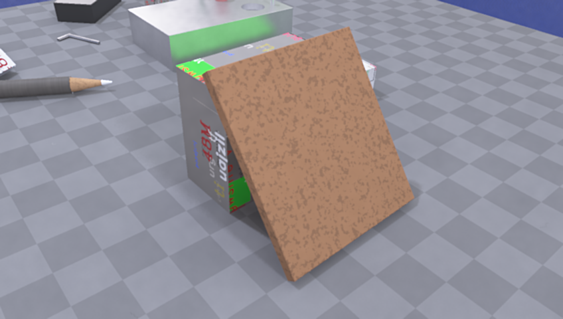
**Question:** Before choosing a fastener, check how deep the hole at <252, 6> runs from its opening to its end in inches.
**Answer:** roughly 0.3 inches

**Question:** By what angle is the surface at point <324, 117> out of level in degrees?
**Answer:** roughly 53°

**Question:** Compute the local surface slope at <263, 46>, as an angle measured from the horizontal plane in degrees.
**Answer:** roughly 0°

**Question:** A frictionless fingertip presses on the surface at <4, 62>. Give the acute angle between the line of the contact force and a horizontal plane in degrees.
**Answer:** roughly 39°

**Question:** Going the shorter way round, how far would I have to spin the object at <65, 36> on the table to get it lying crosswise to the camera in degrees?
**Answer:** roughly 26°

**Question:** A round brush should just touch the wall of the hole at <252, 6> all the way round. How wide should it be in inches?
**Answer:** roughly 1.1 inches

